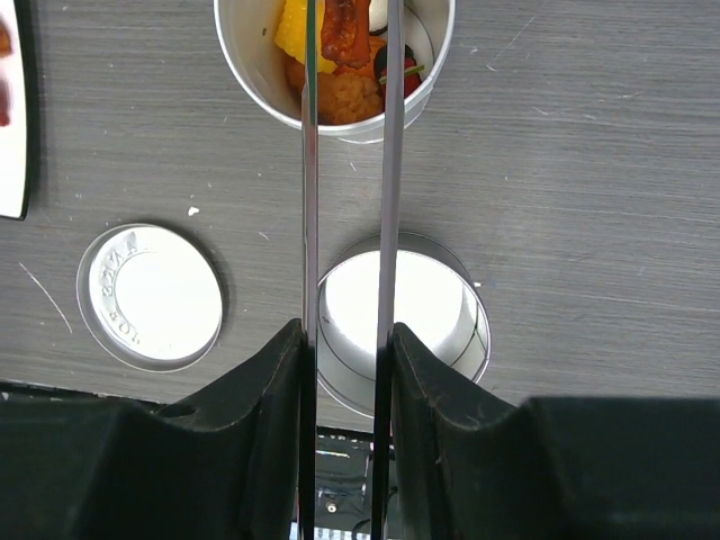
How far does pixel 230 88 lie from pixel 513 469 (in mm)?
369

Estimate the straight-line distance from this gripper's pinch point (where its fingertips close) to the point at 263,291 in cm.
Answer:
25.1

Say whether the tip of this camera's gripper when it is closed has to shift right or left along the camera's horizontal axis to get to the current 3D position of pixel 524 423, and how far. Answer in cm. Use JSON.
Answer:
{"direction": "right", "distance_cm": 1.6}

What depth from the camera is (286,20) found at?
263 mm

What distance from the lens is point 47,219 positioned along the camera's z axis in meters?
0.396

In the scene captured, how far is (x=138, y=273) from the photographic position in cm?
39.7

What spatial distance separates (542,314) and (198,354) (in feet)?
1.002

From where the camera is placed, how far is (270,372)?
0.095 m

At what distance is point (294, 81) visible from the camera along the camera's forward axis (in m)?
0.299

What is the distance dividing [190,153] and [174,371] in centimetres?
19.6

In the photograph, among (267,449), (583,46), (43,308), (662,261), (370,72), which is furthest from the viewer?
(43,308)

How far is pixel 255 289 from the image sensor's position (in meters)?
0.389

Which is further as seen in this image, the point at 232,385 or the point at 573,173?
the point at 573,173

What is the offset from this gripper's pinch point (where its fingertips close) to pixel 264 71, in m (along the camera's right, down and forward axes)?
(-0.048, -0.132, 0.097)

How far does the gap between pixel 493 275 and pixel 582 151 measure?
0.114 metres

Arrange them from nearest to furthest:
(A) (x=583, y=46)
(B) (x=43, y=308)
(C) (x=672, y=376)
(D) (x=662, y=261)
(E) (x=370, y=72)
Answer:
(E) (x=370, y=72) → (A) (x=583, y=46) → (D) (x=662, y=261) → (C) (x=672, y=376) → (B) (x=43, y=308)

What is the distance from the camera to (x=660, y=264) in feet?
1.129

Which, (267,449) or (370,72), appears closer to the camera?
(267,449)

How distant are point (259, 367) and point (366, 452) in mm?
352

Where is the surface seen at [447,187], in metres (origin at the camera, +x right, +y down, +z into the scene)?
(0.073, -0.069, 0.348)

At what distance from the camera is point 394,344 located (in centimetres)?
11.8

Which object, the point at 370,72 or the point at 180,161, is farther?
the point at 180,161

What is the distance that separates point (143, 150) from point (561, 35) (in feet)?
1.106

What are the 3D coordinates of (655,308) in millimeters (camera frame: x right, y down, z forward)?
(243, 27, 353)

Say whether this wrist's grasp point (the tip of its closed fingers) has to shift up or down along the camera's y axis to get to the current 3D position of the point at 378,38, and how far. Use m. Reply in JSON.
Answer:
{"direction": "up", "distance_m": 0.174}

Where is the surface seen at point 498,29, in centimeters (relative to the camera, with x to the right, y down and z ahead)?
(10.5, -17.7, 31.6)

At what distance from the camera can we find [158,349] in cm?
41.4
